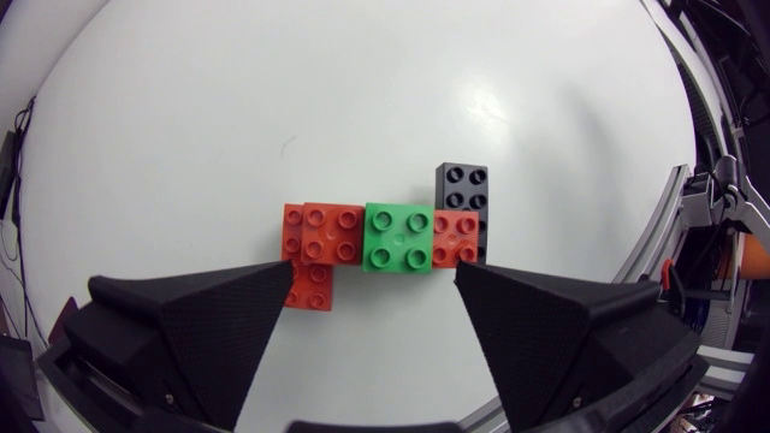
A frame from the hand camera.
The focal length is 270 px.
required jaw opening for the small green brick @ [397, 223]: 0.031 meters
